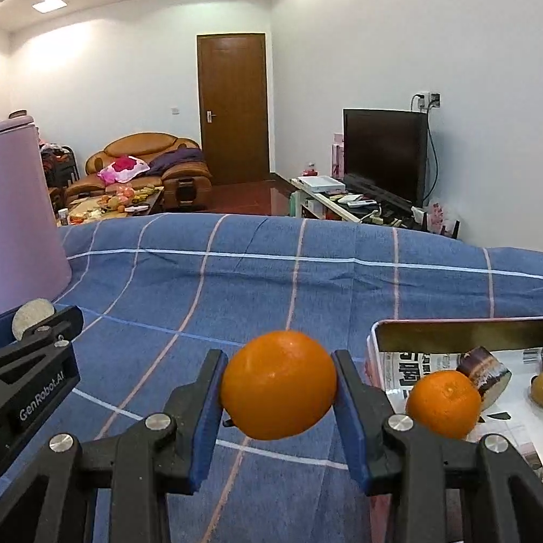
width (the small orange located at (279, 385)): 37 mm
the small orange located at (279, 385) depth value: 95 mm
